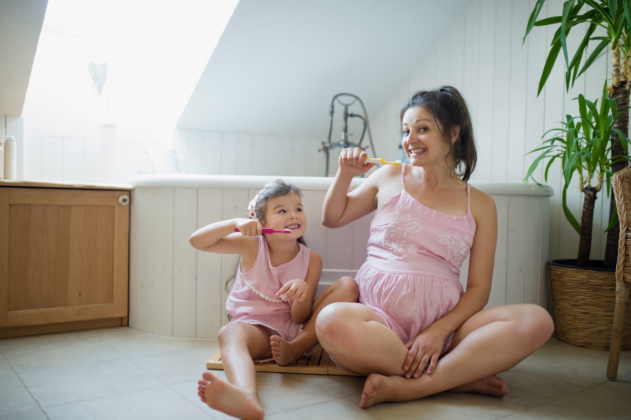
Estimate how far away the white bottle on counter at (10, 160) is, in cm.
194.2
